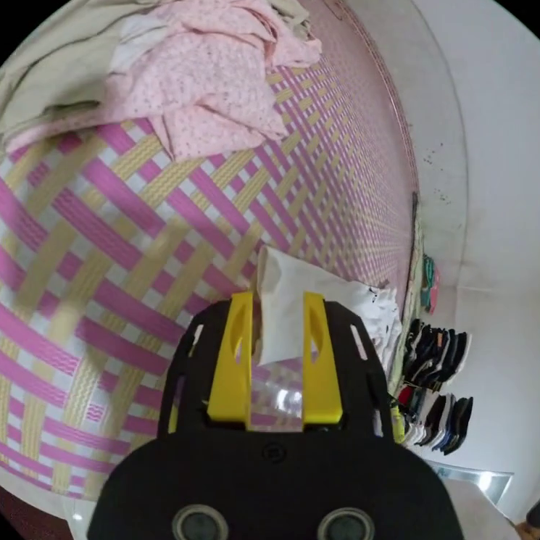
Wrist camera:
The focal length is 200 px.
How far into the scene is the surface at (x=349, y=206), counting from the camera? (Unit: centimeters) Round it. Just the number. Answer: 46
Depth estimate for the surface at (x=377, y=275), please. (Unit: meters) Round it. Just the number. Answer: 0.65
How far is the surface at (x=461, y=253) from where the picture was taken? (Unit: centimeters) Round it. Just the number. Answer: 183
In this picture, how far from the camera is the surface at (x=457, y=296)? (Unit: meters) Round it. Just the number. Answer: 2.11
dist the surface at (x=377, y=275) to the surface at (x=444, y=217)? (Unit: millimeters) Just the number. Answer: 1943
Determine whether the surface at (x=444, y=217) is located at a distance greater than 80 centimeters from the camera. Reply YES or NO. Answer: YES.
